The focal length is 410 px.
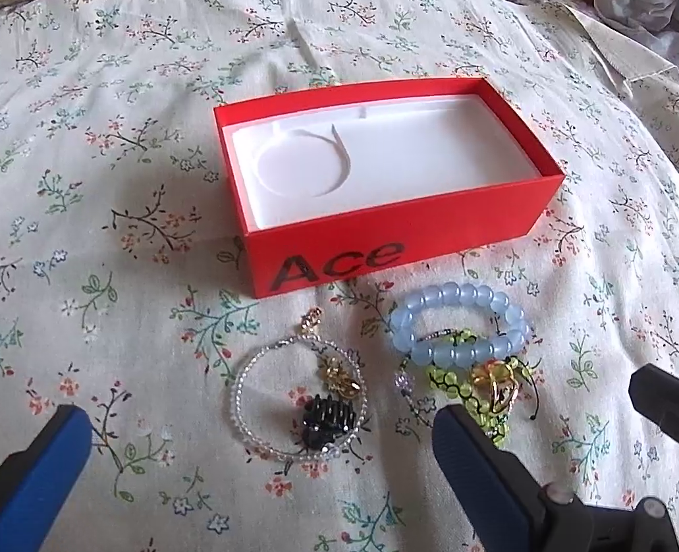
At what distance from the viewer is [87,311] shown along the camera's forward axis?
186 mm

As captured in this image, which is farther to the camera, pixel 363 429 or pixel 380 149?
pixel 380 149

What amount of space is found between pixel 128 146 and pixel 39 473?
0.245 metres

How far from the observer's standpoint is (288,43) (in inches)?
13.65

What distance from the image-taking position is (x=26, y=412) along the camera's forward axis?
0.490ft

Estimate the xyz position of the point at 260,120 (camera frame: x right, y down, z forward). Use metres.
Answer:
(-0.042, -0.088, 0.214)

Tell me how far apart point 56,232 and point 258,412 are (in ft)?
0.529

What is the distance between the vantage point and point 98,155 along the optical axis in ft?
0.790

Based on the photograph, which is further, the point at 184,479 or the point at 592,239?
the point at 592,239

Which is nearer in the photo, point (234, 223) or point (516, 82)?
point (234, 223)

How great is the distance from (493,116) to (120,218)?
242 mm

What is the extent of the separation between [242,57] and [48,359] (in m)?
0.300

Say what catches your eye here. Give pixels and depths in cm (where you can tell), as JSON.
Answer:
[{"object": "blue bead bracelet", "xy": [461, 325]}, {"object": "clear bead bracelet", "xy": [301, 391]}, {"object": "red box", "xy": [382, 177], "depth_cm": 21.0}, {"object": "green bead string", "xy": [458, 391]}, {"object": "floral bedspread", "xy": [66, 223], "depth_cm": 20.4}]

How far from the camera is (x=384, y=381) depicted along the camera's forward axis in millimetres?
194

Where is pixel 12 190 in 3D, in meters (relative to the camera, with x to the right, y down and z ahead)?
(-0.227, -0.066, 0.215)

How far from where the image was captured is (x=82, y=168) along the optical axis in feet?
0.766

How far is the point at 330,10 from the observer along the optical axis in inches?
15.27

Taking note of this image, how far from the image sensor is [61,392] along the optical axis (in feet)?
0.528
